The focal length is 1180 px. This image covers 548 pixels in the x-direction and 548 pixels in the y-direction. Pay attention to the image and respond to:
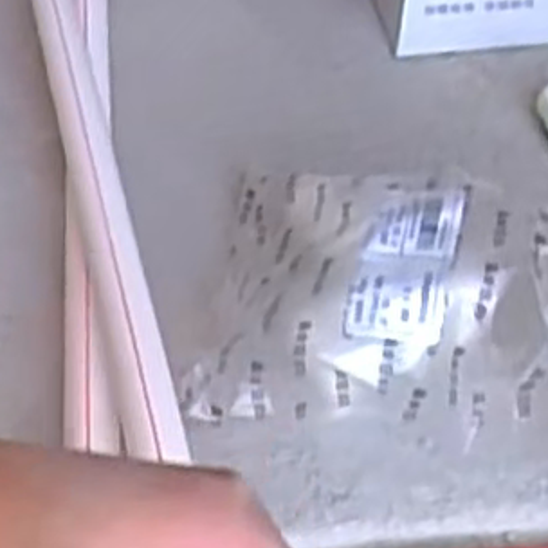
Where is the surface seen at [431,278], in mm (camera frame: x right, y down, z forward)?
(70, 2, 525)

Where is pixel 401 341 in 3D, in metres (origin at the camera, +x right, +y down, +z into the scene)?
(0.055, 0.029, 0.517)

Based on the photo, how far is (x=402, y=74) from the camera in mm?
754

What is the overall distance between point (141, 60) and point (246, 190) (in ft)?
0.566

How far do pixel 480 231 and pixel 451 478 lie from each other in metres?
0.115

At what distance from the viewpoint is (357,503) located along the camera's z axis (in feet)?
1.793

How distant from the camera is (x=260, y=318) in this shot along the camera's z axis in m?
0.553

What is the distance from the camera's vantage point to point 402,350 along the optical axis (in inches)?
20.34

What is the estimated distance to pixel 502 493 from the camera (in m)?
0.548

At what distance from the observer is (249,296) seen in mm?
568

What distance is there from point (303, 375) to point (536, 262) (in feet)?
0.380

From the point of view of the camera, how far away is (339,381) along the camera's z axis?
52.5cm

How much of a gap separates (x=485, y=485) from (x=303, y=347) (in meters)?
0.111

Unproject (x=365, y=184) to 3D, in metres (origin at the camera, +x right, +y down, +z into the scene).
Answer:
(0.046, -0.045, 0.590)

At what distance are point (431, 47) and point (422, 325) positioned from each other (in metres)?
0.305

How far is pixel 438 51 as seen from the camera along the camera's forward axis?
76.7 cm

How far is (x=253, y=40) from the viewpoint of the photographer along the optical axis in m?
0.753
